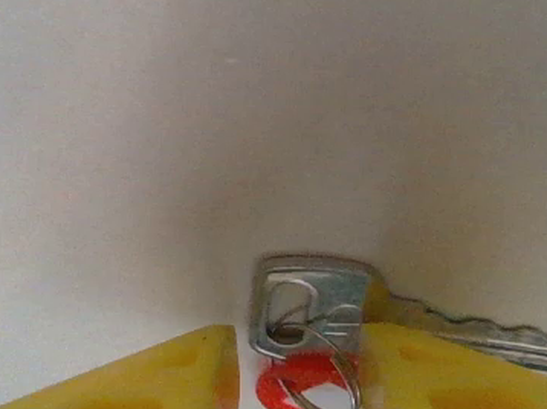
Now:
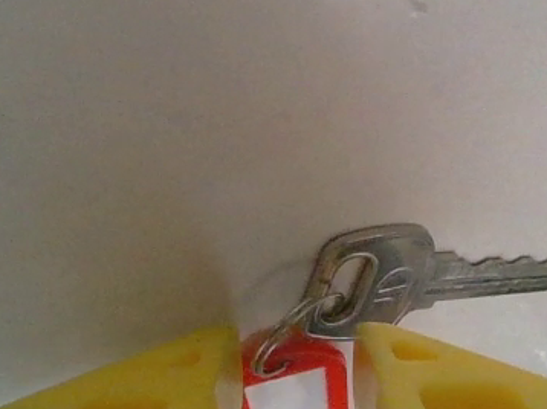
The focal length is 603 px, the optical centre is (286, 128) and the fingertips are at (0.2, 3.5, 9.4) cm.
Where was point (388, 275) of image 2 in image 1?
[335, 309]
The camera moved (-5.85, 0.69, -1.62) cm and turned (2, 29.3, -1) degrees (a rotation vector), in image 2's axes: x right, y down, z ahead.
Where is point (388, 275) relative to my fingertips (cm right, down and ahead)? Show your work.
Match in image 1: (335, 309)
Lens distortion: small
Corrected for the turn = (335, 309) rotated by (-2, -29.3, 1) degrees = (4, 350)
Shift in x = 4 − 388 = -384 px
Pixels from centre = 4 − 286 = -282 px
Depth = (focal length × move right − pixels from centre × move ahead) / shift = (603 × (-5.85) − (-282) × (-1.62)) / (-384) = (-3527.55 − 456.84) / (-384) = -3984.39 / (-384) = 10.4 cm
Right of the camera = (x − centre x) × depth / focal length = (388 − 286) × 10.4 / 603 = 1.8 cm
Down from the camera = (y − centre y) × depth / focal length = (275 − 128) × 10.4 / 603 = 2.5 cm
From the fingertips = (right, down, depth) − fingertips = (1.8, 2.5, 10.4) − (0.2, 3.5, 9.4) = (1.6, -1.0, 1.0) cm
Between the fingers? maybe
